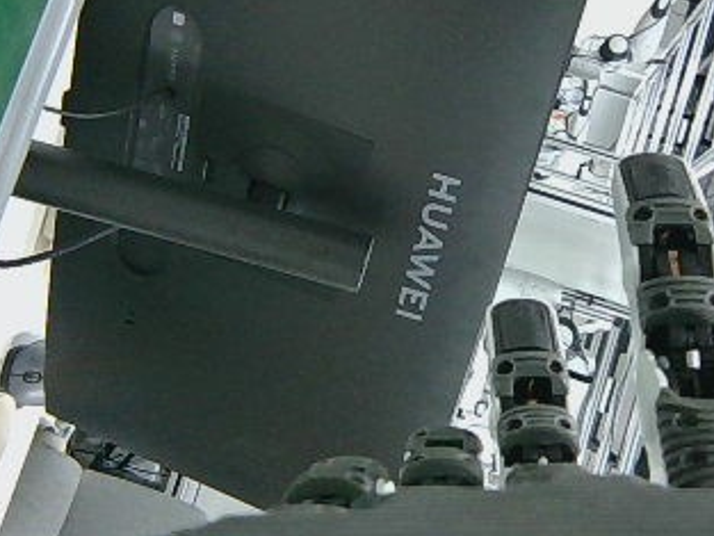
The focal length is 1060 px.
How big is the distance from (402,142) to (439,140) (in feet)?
0.079

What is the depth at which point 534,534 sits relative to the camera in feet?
0.282

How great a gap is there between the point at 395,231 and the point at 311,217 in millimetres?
72

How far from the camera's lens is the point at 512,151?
63.9 centimetres

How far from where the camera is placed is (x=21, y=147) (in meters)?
0.274

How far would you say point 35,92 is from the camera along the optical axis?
270 mm

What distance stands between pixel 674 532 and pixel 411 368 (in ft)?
2.103

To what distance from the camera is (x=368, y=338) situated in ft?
2.382

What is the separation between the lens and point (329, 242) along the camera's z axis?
619 mm

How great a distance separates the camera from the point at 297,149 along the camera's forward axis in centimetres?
68.9

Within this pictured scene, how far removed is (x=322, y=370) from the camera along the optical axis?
0.748 metres

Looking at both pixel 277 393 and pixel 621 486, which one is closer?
pixel 621 486

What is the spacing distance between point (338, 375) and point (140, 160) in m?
0.199

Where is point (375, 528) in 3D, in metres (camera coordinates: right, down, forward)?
(0.002, 0.021, 0.089)

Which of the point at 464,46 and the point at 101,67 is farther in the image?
the point at 101,67

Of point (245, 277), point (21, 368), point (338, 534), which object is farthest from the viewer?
point (21, 368)

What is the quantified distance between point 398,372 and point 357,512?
25.04 inches

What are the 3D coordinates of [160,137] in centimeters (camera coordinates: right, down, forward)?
(-13.0, -8.7, 72.0)

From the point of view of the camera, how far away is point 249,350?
763 millimetres

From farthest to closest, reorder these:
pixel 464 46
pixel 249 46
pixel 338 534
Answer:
pixel 249 46, pixel 464 46, pixel 338 534

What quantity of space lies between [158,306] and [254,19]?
22.6cm

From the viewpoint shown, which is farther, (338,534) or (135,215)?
(135,215)

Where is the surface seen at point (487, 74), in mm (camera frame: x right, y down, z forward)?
(78, -116, 627)
